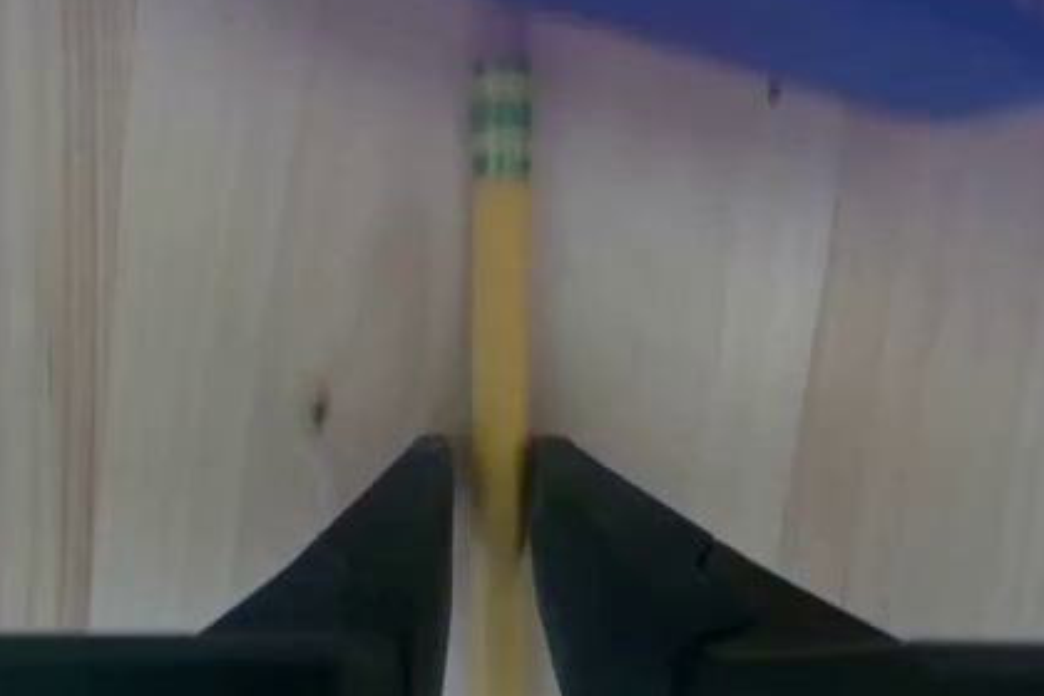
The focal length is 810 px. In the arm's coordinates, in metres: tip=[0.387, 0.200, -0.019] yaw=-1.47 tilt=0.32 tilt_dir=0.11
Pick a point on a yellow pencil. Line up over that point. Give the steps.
Yellow pencil: at (498, 306)
Where the gripper would land: (489, 494)
Offset right in the image ≈ 0.000 m
Offset up in the image ≈ 0.025 m
Image right, in the arm's axes = (cos(yaw), sin(yaw)) = (cos(-1.47), sin(-1.47)) = (0.101, -0.995)
Image up, in the arm's axes = (-sin(yaw), cos(yaw)) = (0.995, 0.101)
Move = offset right · image right + offset up · image up = 0.000 · (0.101, -0.995) + 0.025 · (0.995, 0.101) = (0.025, 0.003) m
Goal = tip + move = (0.387, 0.200) + (0.025, 0.003) = (0.412, 0.203) m
Length of the move = √(0.025² + 0.003²) = 0.025 m
Already lined up (within 0.02 m)? 0.025 ≥ 0.02, so no
